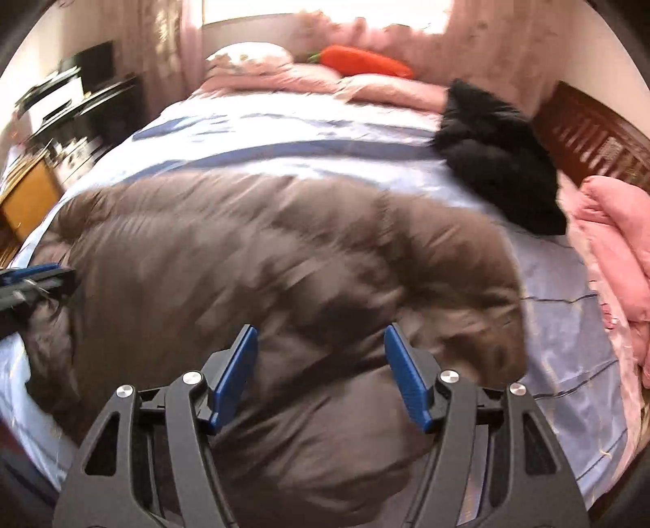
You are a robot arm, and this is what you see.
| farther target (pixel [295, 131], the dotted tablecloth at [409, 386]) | Not in the image. |
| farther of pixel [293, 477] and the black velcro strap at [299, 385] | Not in view. |
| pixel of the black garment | [499, 163] |
